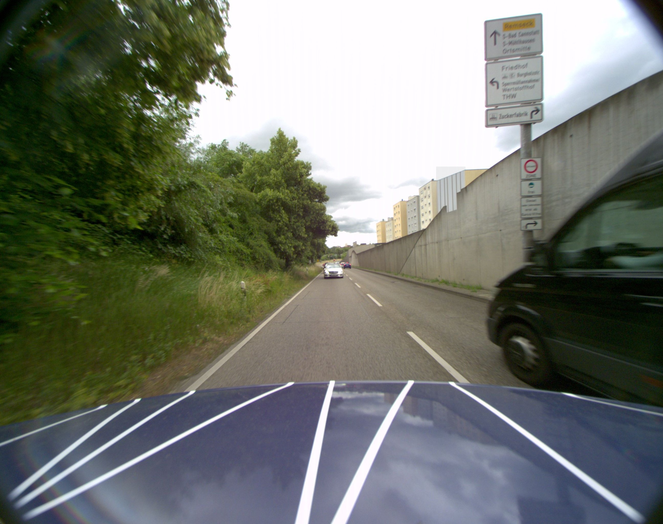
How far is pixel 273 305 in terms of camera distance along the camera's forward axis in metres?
8.91

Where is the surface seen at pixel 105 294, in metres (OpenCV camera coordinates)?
(-4.34, 0.57, 4.45)

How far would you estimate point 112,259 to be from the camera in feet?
20.5

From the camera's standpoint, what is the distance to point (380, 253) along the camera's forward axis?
2975 centimetres

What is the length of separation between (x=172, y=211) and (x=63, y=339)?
5018 mm

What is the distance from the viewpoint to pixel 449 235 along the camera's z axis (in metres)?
11.9

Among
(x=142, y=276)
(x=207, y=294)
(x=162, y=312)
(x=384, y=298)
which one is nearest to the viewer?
(x=162, y=312)

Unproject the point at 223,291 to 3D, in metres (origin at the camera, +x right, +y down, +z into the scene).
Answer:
(-3.53, 0.87, 7.48)

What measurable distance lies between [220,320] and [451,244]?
10.9 metres

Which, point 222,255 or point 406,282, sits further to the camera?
point 406,282

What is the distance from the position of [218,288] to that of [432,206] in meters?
79.3

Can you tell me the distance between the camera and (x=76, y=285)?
4257mm

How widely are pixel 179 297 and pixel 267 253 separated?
30.8ft

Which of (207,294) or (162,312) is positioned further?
(207,294)

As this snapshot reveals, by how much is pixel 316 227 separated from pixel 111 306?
55.5 feet

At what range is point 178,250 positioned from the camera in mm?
7965

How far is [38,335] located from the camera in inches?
115

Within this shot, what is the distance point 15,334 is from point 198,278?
5.29 m

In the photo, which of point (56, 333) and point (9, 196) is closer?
point (9, 196)

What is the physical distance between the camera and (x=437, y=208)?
74513mm

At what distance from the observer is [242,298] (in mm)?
7186

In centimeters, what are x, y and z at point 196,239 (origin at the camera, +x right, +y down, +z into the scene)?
(-471, -86, 806)

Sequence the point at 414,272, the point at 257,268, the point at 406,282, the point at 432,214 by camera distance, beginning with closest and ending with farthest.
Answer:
1. the point at 257,268
2. the point at 406,282
3. the point at 414,272
4. the point at 432,214
